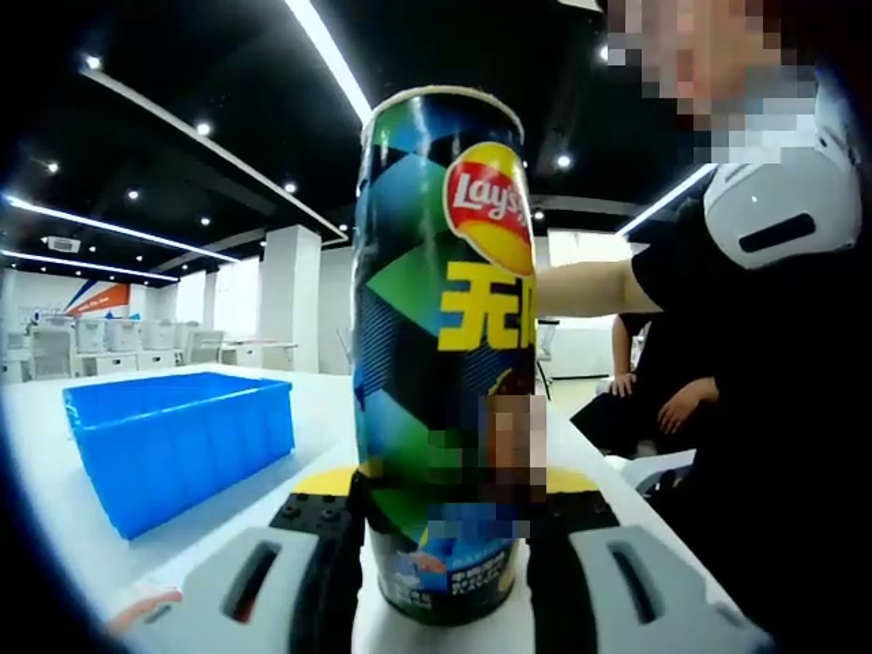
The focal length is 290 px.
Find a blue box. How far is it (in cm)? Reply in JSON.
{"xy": [210, 418], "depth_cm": 14.9}
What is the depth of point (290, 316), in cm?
393.4
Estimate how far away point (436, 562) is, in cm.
7.1
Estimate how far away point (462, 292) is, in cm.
7.2
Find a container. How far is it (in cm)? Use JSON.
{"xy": [443, 255], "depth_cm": 7.2}
